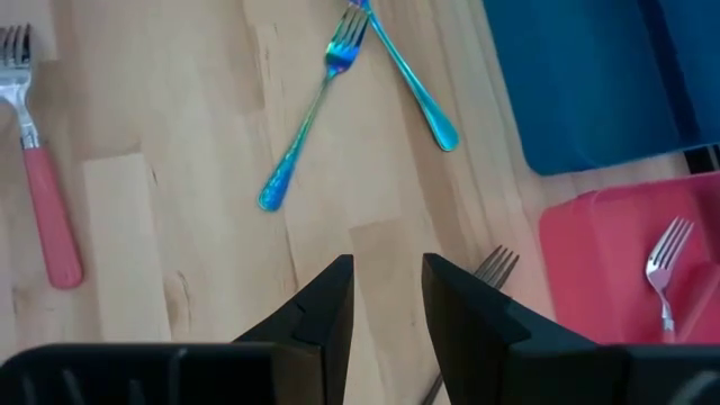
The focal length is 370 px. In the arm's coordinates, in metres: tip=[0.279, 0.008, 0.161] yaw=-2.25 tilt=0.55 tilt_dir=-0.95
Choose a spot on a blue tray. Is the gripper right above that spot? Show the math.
Blue tray: pixel (611, 66)
Where the gripper would land: (336, 267)
Offset right in the picture ≈ 0.265 m
Offset up in the picture ≈ 0.191 m
Picture right, in the arm's axes = (cos(yaw), sin(yaw)) = (cos(-2.25), sin(-2.25)) = (-0.628, -0.778)
Picture up, in the arm's axes = (-sin(yaw), cos(yaw)) = (0.778, -0.628)
Move = offset right · picture right + offset up · picture up = 0.265 · (-0.628, -0.778) + 0.191 · (0.778, -0.628) = (-0.018, -0.326) m
Target = tip + move = (0.279, 0.008) + (-0.018, -0.326) = (0.261, -0.318) m
Distance to move = √((-0.018)² + (-0.326)²) = 0.326 m
Lined up (within 0.02 m)? 0.326 ≥ 0.02, so no
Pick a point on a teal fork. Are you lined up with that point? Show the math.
Teal fork: pixel (446, 135)
Where the gripper would land: (336, 267)
Offset right in the picture ≈ 0.090 m
Offset up in the picture ≈ 0.108 m
Picture right, in the arm's axes = (cos(yaw), sin(yaw)) = (cos(-2.25), sin(-2.25)) = (-0.628, -0.778)
Picture up, in the arm's axes = (-sin(yaw), cos(yaw)) = (0.778, -0.628)
Move = offset right · picture right + offset up · picture up = 0.090 · (-0.628, -0.778) + 0.108 · (0.778, -0.628) = (0.028, -0.138) m
Target = tip + move = (0.279, 0.008) + (0.028, -0.138) = (0.307, -0.130) m
Distance to move = √(0.028² + (-0.138)²) = 0.141 m
Lined up (within 0.02 m)? 0.141 ≥ 0.02, so no
